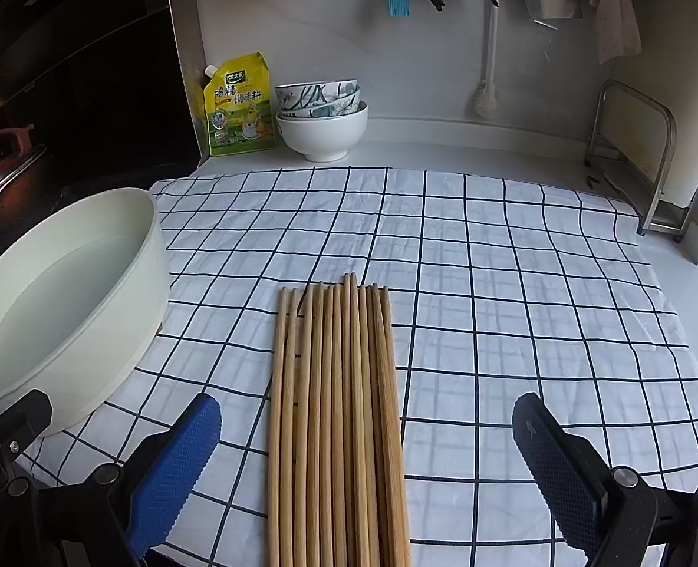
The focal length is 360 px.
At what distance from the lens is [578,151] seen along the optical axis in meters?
0.512

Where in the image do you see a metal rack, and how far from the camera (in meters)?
[636,156], 0.362 meters

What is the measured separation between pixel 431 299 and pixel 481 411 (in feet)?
0.358

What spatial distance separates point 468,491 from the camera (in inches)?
7.05

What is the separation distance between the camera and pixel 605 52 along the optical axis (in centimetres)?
32.8

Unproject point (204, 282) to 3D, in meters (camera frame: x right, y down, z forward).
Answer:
(-0.142, -0.002, 0.339)

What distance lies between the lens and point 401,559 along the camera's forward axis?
5.78 inches

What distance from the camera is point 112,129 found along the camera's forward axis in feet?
1.837

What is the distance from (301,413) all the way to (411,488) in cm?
8.5

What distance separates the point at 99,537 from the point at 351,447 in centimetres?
17.6

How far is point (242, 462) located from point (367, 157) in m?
0.465

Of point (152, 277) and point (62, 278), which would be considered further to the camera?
point (62, 278)

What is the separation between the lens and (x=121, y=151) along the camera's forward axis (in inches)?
23.24

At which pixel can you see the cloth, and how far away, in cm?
[513,287], 30.4 cm

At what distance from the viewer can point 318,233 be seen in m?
0.385

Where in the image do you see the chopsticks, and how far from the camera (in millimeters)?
(341, 434), 211 millimeters

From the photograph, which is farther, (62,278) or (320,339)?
(62,278)

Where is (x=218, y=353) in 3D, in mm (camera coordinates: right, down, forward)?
(-103, 54, 270)

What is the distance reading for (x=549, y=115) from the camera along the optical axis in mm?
495

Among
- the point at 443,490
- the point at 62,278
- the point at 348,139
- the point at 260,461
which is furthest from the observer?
the point at 348,139
